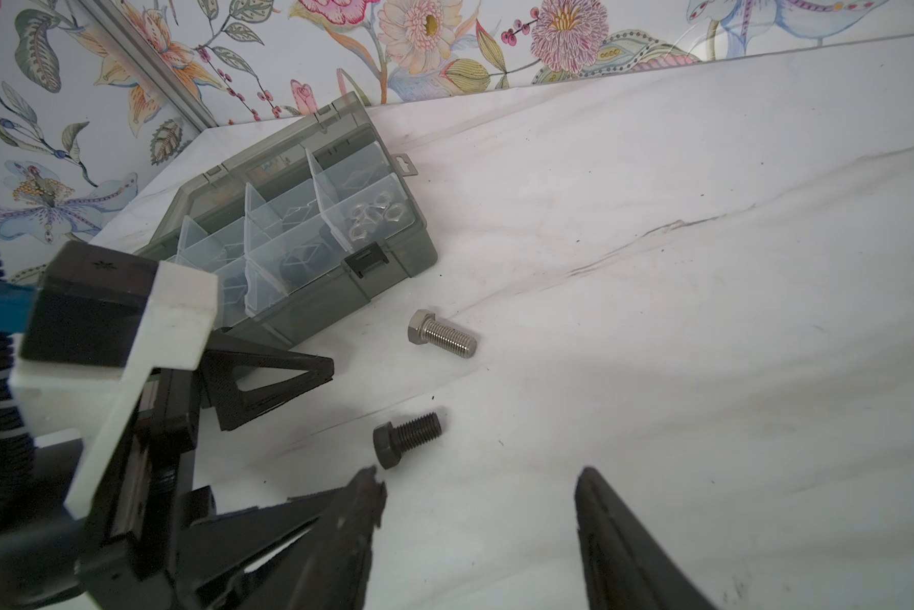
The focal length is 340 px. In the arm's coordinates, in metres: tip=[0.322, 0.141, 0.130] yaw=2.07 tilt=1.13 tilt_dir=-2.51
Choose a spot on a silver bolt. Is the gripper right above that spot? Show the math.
Silver bolt: at (442, 334)
Going straight down, the gripper lands at: (528, 525)
Gap right in the picture: about -0.049 m
Gap up in the picture: about 0.110 m
Picture right, in the arm's axes = (cos(yaw), sin(yaw)) = (cos(2.07), sin(2.07)) = (-0.479, 0.878)
Picture up, in the arm's axes = (-sin(yaw), cos(yaw)) = (-0.878, -0.479)
Move = gap right * picture right + gap up * picture up = -0.049 * (-0.479, 0.878) + 0.110 * (-0.878, -0.479) = (-0.073, -0.096) m
Target = tip + move = (0.322, 0.141) + (-0.073, -0.096) = (0.249, 0.045) m
Distance to move = sqrt((-0.073)^2 + (-0.096)^2) = 0.121 m
Lined up (within 0.02 m)? 0.121 >= 0.02, so no
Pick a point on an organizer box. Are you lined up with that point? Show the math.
Organizer box: at (400, 254)
Going straight down, the gripper lands at: (528, 525)
Gap right in the picture: about -0.081 m
Gap up in the picture: about 0.173 m
Picture right, in the arm's axes = (cos(yaw), sin(yaw)) = (cos(2.07), sin(2.07)) = (-0.479, 0.878)
Picture up, in the arm's axes = (-sin(yaw), cos(yaw)) = (-0.878, -0.479)
Move = gap right * picture right + gap up * picture up = -0.081 * (-0.479, 0.878) + 0.173 * (-0.878, -0.479) = (-0.113, -0.154) m
Target = tip + move = (0.322, 0.141) + (-0.113, -0.154) = (0.209, -0.013) m
Distance to move = sqrt((-0.113)^2 + (-0.154)^2) = 0.191 m
Lined up (within 0.02 m)? 0.191 >= 0.02, so no
